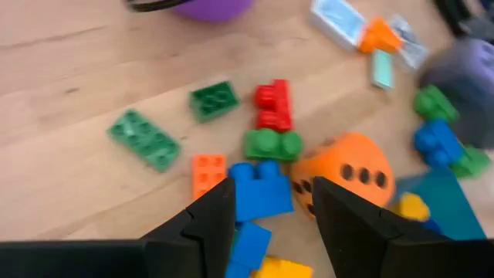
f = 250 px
Question: Which horizontal direction in the image must a gripper holding the orange die located at (348, 177) go to deliver it to the blue brick located at (258, 195), left or right?
Answer: Left.

Question: Would packing the orange die located at (348, 177) away shrink the tally of items right of the gripper in the camera's view?
Answer: Yes.

